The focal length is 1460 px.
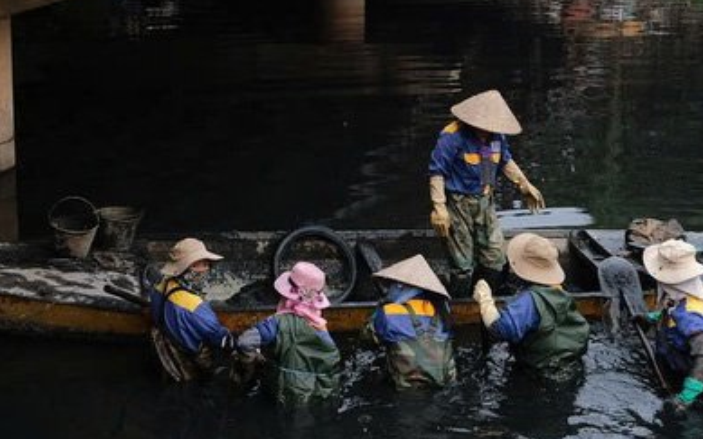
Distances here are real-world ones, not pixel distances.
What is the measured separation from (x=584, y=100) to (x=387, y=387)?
11468 millimetres

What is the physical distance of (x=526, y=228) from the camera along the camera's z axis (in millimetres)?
14294

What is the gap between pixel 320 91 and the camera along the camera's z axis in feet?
71.0

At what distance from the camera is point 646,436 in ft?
31.4

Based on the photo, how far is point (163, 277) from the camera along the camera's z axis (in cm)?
1048

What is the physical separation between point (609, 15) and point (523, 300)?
2032 cm

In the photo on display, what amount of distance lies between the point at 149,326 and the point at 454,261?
267cm

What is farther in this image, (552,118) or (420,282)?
(552,118)

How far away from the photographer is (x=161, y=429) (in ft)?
32.0

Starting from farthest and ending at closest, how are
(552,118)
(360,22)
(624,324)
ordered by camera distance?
(360,22)
(552,118)
(624,324)

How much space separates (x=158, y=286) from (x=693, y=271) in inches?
149

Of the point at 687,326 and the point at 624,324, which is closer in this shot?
the point at 687,326

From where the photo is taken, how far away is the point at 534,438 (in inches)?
378

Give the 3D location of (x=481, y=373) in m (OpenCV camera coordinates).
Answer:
(0.96, 1.13, 10.71)

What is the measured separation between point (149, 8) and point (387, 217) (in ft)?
51.5

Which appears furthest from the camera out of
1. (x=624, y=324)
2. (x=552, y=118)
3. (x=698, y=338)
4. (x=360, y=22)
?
(x=360, y=22)

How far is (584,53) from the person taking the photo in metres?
25.1

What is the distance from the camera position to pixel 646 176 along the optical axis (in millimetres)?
16656

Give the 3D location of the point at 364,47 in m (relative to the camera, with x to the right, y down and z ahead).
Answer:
(0.22, -3.02, 25.63)

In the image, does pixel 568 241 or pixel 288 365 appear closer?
pixel 288 365

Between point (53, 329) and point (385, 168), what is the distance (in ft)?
22.0

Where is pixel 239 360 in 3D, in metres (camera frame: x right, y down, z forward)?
(-0.77, 0.97, 10.09)

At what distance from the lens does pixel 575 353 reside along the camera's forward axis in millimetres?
10311
